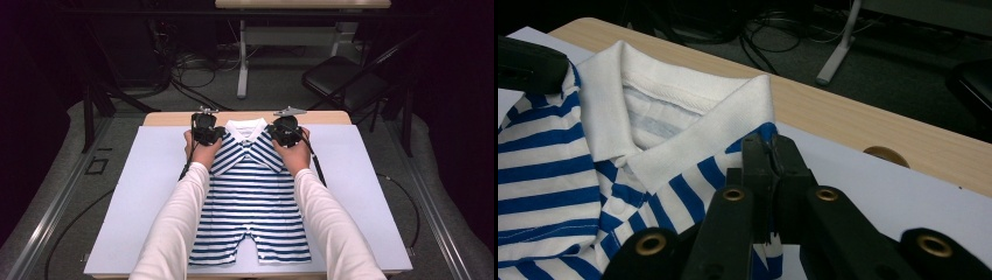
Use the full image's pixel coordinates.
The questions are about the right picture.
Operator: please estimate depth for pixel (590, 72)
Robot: 0.159 m.
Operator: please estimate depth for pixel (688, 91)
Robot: 0.147 m.
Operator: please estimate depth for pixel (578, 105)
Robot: 0.150 m.
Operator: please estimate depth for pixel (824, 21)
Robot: 1.687 m.
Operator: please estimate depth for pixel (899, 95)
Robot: 1.243 m.
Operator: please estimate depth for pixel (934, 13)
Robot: 1.181 m.
